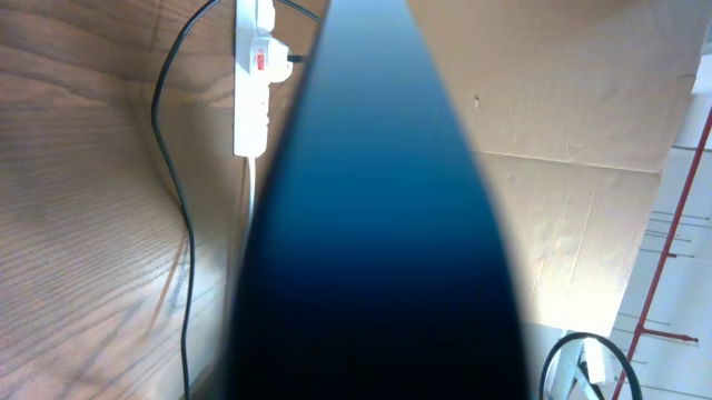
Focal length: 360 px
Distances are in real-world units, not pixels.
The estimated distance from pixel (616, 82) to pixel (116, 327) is 93.7 cm.
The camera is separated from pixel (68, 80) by 24.0 cm.
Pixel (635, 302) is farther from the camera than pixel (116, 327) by 262.4 cm.
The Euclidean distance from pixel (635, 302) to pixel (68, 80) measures 377.2 cm.
